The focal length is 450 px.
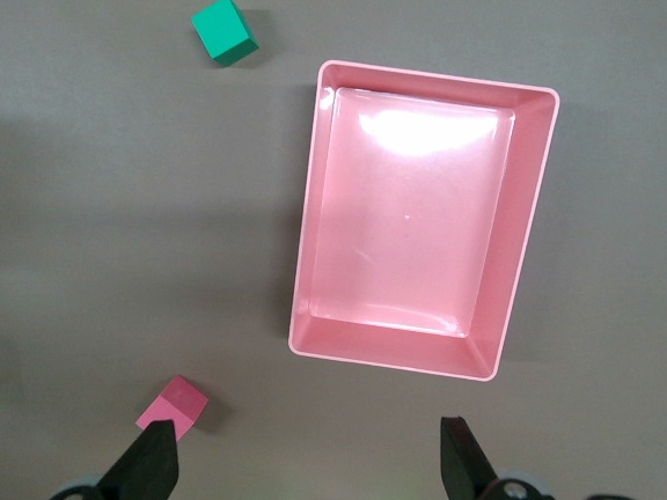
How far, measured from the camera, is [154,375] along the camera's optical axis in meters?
0.649

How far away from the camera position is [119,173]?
58.8 centimetres

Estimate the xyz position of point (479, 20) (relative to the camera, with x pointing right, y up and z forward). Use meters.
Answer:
(0.168, 0.264, 0.516)

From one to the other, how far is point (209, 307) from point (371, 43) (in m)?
0.398

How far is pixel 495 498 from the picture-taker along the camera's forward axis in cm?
10.0

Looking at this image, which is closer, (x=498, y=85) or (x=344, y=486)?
(x=498, y=85)

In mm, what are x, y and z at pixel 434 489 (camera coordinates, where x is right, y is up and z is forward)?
(151, -358, 655)

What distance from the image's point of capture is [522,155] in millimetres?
500

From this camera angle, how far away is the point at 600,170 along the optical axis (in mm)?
541

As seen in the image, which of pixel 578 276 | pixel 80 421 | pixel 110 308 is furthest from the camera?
pixel 80 421

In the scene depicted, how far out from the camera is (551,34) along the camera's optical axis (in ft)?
1.684

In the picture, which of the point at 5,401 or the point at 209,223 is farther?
the point at 5,401

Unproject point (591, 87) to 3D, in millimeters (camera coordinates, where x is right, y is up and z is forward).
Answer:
(302, 191, 522)

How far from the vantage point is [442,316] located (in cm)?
59.5

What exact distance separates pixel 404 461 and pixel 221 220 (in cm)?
43.5

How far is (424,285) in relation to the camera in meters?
0.587

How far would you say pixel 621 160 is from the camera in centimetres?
53.6

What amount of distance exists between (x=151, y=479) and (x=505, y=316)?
43.5cm

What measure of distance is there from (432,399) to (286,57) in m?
0.491

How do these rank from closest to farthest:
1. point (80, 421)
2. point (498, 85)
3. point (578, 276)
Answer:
point (498, 85)
point (578, 276)
point (80, 421)

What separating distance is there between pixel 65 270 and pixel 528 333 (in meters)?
0.641

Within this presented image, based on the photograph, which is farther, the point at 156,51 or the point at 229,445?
the point at 229,445

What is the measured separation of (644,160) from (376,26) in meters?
0.359
